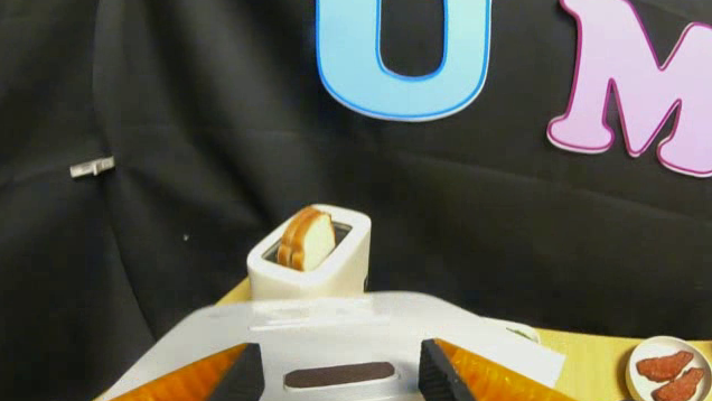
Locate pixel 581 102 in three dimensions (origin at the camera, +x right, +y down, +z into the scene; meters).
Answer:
(0.338, -0.164, 0.438)

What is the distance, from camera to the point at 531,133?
48.7cm

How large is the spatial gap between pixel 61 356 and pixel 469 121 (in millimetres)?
1108

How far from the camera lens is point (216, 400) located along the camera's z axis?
0.095m

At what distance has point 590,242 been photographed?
0.512 metres

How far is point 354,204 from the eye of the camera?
628 mm

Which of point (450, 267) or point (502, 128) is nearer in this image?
point (502, 128)

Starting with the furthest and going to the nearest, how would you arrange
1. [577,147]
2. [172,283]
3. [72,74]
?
[172,283] → [72,74] → [577,147]

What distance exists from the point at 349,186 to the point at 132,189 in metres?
0.522

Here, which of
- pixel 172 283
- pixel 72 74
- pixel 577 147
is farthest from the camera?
pixel 172 283

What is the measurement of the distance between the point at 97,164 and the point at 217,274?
0.420 m

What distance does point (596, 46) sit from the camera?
0.393 m

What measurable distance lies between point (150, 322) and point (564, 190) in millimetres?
1062

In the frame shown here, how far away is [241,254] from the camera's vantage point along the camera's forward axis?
30.13 inches

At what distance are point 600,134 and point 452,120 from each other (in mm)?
240

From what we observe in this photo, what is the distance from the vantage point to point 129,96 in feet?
2.104

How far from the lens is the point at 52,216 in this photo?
58.2 cm

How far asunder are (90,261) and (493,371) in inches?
35.64

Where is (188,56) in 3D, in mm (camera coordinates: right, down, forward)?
(-326, -324, 598)

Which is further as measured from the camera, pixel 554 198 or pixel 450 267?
pixel 450 267

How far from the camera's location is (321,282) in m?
0.435

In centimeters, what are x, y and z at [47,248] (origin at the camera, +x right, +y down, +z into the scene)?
(-69.2, 12.4, 57.7)

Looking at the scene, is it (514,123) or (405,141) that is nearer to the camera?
(514,123)
